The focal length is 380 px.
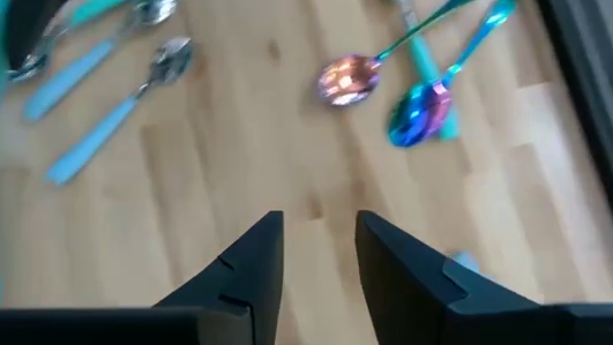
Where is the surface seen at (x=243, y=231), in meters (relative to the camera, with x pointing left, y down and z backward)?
(0.053, 0.048, -0.309)

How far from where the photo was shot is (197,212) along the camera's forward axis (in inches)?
12.02

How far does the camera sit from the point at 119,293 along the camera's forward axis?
11.28 inches

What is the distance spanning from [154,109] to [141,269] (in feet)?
0.430

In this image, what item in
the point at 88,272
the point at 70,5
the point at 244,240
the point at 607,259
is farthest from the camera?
the point at 607,259

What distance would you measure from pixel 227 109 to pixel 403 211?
0.581 feet

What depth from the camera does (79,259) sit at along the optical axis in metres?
0.285

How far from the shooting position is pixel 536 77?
1.236 feet

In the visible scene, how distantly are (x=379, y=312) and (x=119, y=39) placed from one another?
321 millimetres

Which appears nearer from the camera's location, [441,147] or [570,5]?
[441,147]

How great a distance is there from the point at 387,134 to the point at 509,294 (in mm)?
285

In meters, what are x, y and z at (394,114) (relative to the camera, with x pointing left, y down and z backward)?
(-0.079, -0.053, -0.345)

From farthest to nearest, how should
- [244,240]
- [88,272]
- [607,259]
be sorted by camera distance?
[607,259] → [88,272] → [244,240]

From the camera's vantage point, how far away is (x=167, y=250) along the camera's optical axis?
0.975 feet

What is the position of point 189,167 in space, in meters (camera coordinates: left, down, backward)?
(0.097, -0.004, -0.309)

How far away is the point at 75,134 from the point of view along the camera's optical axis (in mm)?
297

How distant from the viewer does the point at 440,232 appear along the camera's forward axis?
0.337 metres

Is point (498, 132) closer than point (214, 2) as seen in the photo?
No

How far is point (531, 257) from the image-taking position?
1.142 feet

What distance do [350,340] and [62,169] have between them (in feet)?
0.879

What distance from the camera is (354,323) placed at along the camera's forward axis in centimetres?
31.4

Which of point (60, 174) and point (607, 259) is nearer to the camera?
point (60, 174)

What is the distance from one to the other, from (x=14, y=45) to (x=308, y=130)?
230 mm
